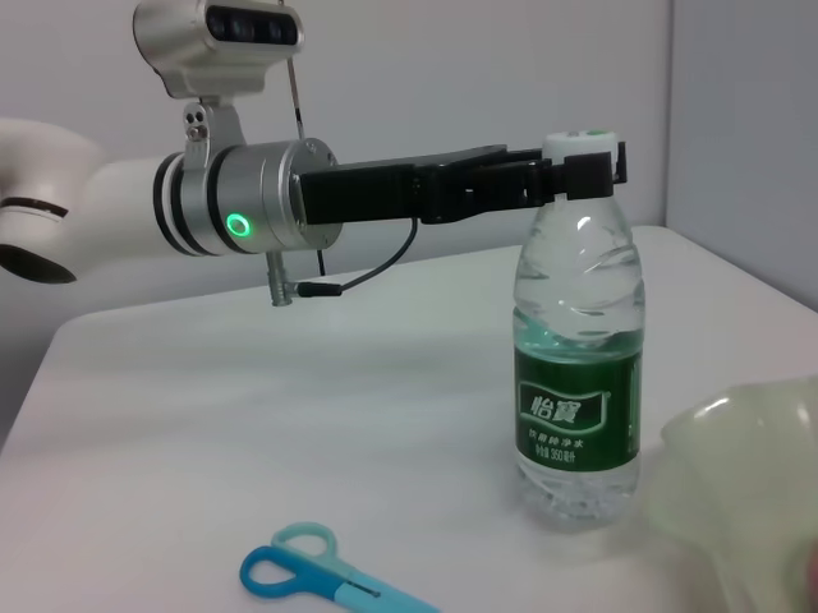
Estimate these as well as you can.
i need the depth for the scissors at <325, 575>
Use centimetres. 37.1 cm
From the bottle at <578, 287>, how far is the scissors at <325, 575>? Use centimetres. 18.1 cm
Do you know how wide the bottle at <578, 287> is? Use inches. 2.2 in
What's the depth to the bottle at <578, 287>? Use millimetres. 336 mm
